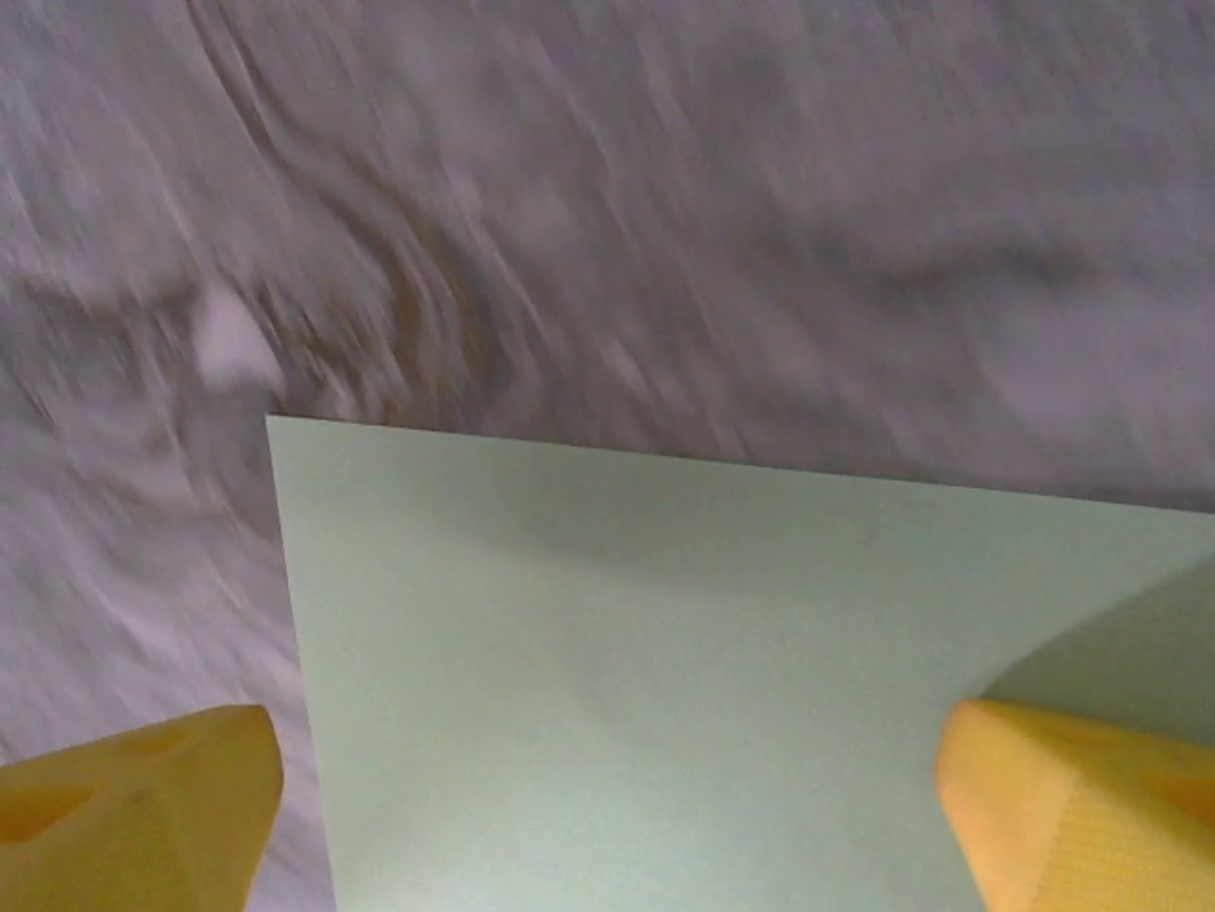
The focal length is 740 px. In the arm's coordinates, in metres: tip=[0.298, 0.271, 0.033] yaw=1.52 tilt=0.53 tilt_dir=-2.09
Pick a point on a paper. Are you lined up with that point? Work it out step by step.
Paper: at (614, 683)
Spot straight below the gripper: (672, 675)
Offset right in the image ≈ -0.010 m
Offset up in the image ≈ -0.004 m
Image right, in the arm's axes = (cos(yaw), sin(yaw)) = (cos(1.52), sin(1.52)) = (0.051, 0.999)
Image up, in the arm's axes = (-sin(yaw), cos(yaw)) = (-0.999, 0.051)
Move = offset right × image right + offset up × image up = -0.010 × (0.051, 0.999) + (-0.004) × (-0.999, 0.051) = (0.003, -0.010) m
Target = tip + move = (0.298, 0.271) + (0.003, -0.010) = (0.301, 0.261) m
Length of the move = √(0.003² + (-0.010)²) = 0.010 m
Lined up (within 0.02 m)? 0.010 < 0.02, so yes
